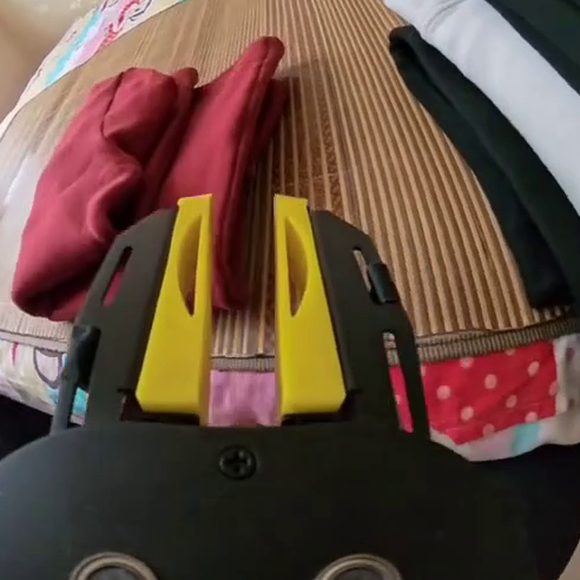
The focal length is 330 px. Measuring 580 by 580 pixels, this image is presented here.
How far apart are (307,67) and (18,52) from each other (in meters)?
2.00

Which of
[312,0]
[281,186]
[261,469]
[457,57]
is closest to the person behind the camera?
[261,469]

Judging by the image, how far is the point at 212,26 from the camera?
45.4 centimetres

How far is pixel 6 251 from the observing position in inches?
17.03

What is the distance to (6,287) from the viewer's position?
15.32 inches

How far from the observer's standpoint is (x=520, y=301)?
0.596ft

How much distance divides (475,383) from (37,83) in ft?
4.95

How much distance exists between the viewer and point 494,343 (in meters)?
0.18

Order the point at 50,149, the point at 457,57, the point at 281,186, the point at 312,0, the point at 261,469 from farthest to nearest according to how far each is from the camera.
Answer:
the point at 50,149 → the point at 312,0 → the point at 281,186 → the point at 457,57 → the point at 261,469

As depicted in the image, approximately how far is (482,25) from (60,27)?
199.1 cm

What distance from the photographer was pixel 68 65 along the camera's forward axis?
2.485 feet

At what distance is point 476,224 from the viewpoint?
0.671 ft

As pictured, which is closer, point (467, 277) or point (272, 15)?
point (467, 277)

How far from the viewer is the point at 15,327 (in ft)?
1.11

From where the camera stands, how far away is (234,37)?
41.2 centimetres

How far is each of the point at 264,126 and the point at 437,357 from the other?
24.2 cm

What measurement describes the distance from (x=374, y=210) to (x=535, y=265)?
11.6 cm

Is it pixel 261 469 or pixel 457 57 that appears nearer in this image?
pixel 261 469

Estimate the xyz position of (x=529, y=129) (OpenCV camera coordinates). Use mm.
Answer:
(144, -82, 153)

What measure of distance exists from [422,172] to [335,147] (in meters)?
0.08

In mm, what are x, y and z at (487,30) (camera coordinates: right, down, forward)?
(134, -151, 148)

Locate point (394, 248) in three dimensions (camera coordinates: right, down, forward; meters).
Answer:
(0.071, -0.026, 0.220)

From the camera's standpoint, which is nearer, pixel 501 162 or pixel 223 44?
pixel 501 162
